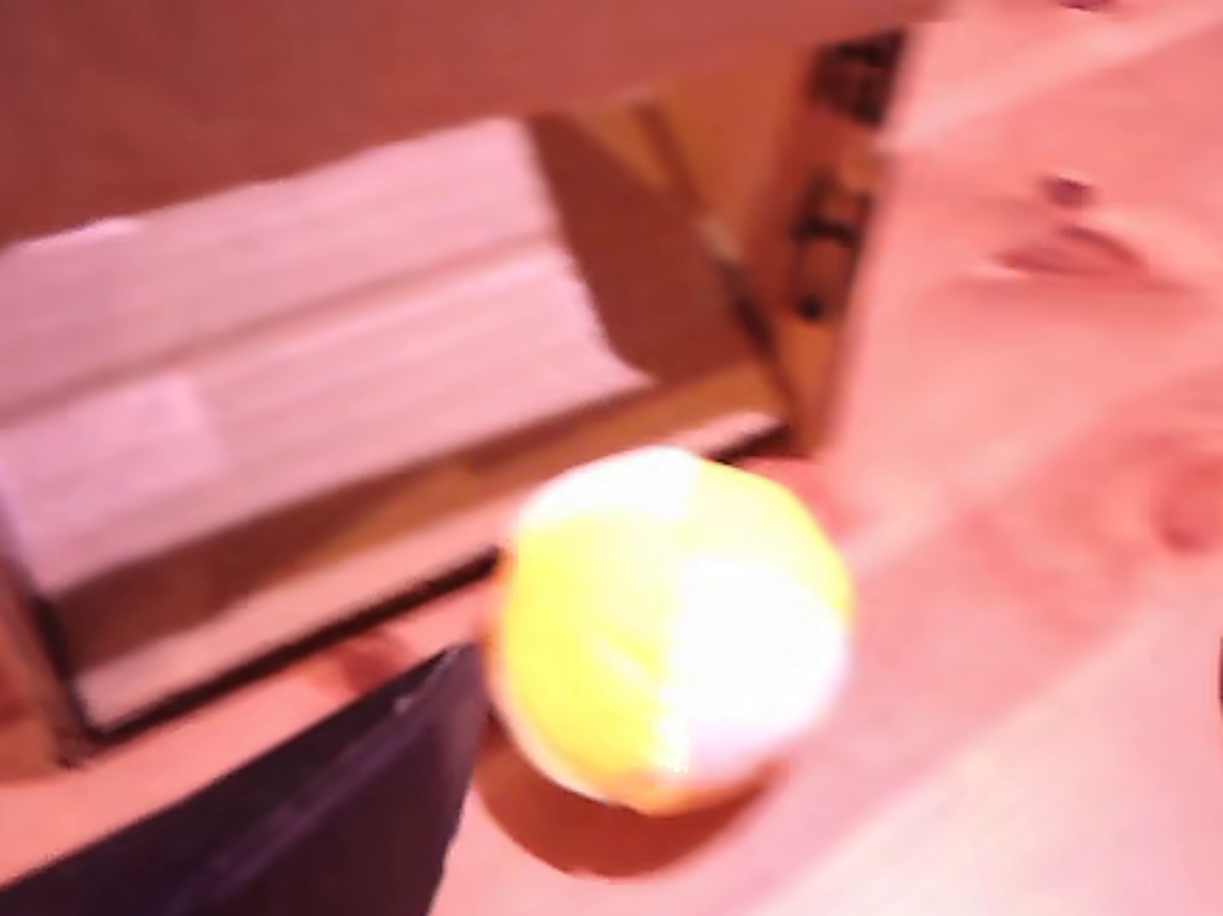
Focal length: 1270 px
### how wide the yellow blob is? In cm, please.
5.3 centimeters

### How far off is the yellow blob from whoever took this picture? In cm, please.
18.0 centimeters

